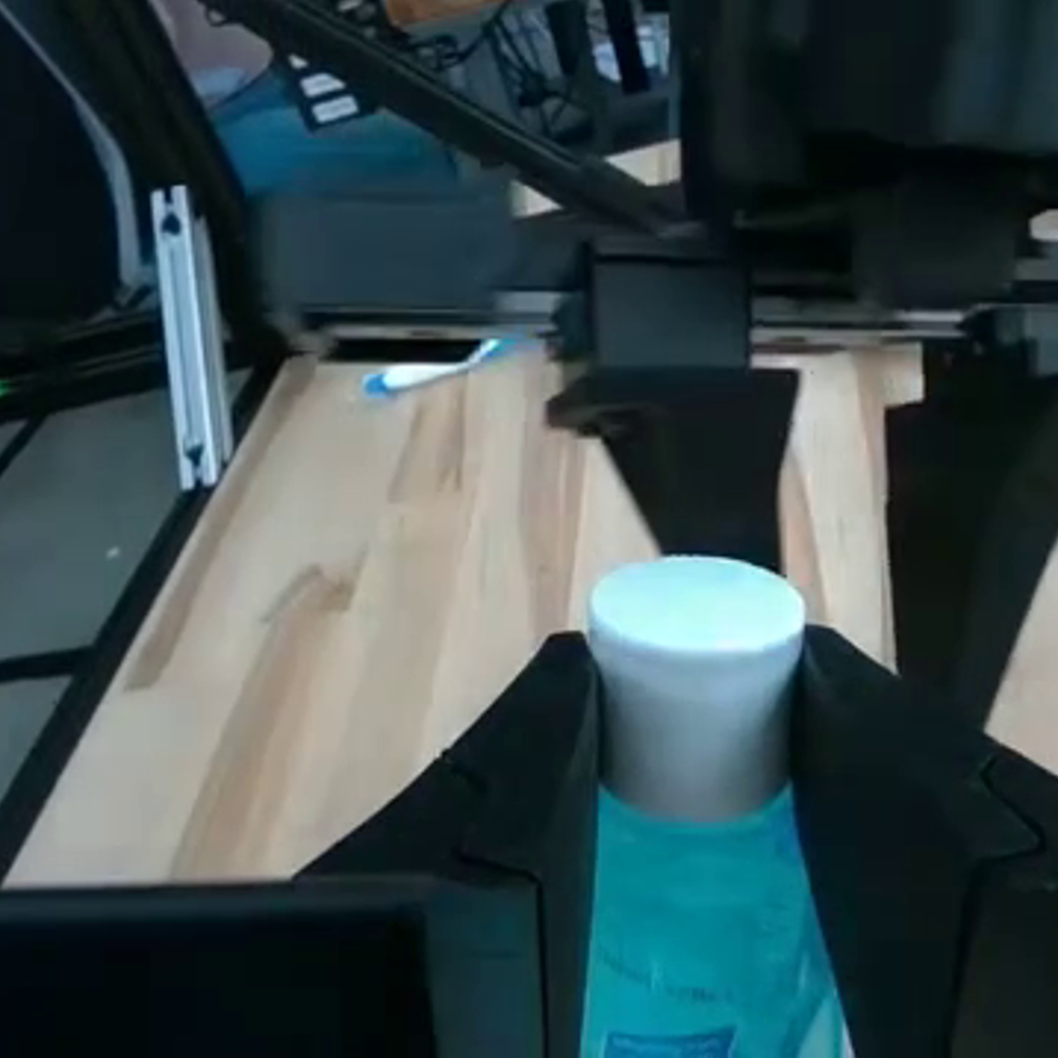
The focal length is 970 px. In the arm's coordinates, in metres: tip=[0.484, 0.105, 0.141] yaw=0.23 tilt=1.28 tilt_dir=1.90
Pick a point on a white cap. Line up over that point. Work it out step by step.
White cap: at (696, 617)
Where the gripper would land: (710, 685)
Gap right in the image ≈ 0.002 m
Gap up in the image ≈ -0.005 m (measured parallel to the ground, though from here the point appears above the landing spot)
Image right, in the arm's axes = (cos(yaw), sin(yaw)) = (cos(0.23), sin(0.23)) = (0.974, 0.228)
Image up, in the arm's axes = (-sin(yaw), cos(yaw)) = (-0.228, 0.974)
Move = gap right × image right + gap up × image up = 0.002 × (0.974, 0.228) + (-0.005) × (-0.228, 0.974) = (0.003, -0.004) m
Target = tip + move = (0.484, 0.105) + (0.003, -0.004) = (0.487, 0.101) m
Distance to move = √(0.003² + (-0.004)²) = 0.005 m
Lined up before the move (within 0.02 m)? 0.005 < 0.02, so yes
